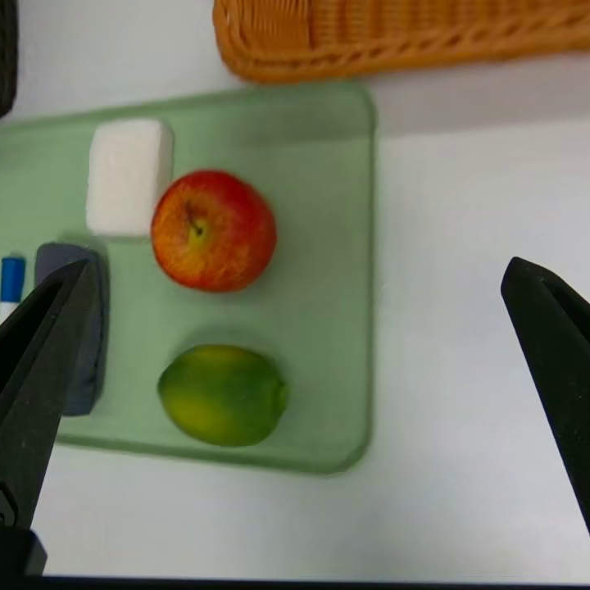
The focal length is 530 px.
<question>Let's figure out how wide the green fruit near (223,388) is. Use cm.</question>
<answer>8.0 centimetres</answer>
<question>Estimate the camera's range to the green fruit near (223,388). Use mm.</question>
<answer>318 millimetres</answer>
